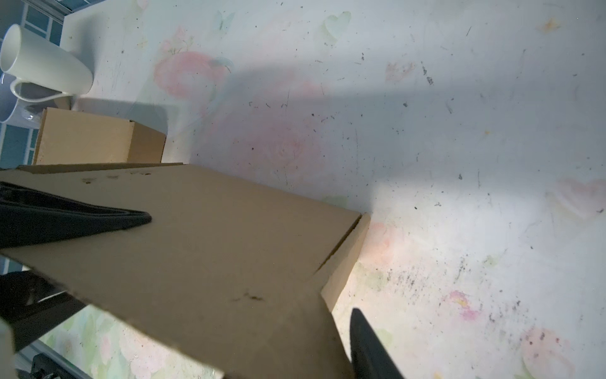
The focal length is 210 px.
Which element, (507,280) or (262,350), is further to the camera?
(507,280)

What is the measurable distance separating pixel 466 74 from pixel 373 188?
14.2 cm

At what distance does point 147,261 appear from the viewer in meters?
0.11

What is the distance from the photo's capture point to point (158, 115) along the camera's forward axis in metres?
0.38

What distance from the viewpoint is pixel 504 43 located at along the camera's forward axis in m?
0.21

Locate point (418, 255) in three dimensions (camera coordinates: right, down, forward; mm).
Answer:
(114, 55, 221)

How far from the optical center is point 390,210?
0.764ft

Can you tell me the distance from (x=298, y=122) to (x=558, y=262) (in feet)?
0.94

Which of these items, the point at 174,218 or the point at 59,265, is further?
the point at 174,218

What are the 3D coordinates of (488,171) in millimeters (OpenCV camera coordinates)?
(174, -24, 206)

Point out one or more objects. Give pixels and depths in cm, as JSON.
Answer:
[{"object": "box", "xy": [213, 245], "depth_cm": 13.7}]

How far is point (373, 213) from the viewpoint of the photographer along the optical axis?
0.24 m

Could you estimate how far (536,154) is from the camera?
19.4cm

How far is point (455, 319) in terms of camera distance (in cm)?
20.5

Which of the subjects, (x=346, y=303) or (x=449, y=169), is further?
(x=346, y=303)

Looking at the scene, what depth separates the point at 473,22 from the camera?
221 millimetres

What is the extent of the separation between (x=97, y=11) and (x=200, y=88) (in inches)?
15.39

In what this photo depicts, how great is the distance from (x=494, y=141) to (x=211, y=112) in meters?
0.36
